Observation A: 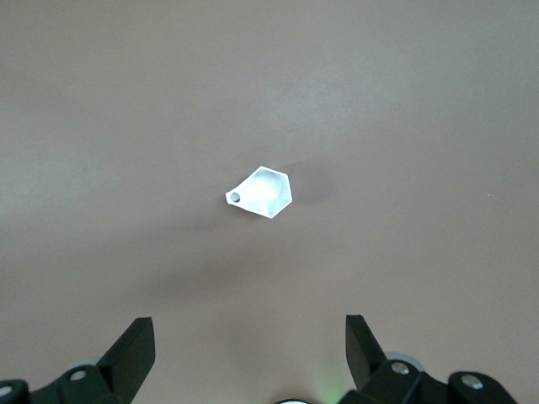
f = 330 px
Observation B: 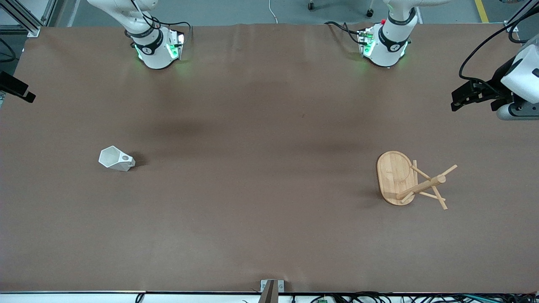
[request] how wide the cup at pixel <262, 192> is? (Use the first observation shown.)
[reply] 9.5 centimetres
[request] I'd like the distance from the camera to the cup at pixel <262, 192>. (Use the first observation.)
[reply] 57.6 centimetres
